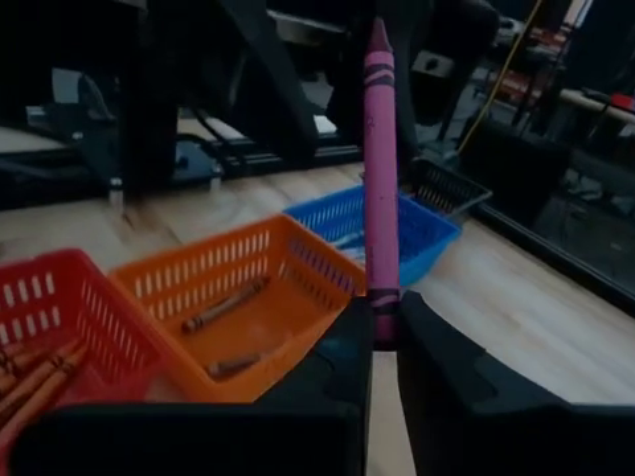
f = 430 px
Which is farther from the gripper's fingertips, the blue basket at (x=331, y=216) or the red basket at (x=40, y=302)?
The blue basket
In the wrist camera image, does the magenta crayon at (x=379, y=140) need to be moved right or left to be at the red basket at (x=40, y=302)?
Left
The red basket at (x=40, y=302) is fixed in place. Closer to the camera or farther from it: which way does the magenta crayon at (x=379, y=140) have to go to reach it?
Farther
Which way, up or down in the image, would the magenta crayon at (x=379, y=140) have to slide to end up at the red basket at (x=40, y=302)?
Down
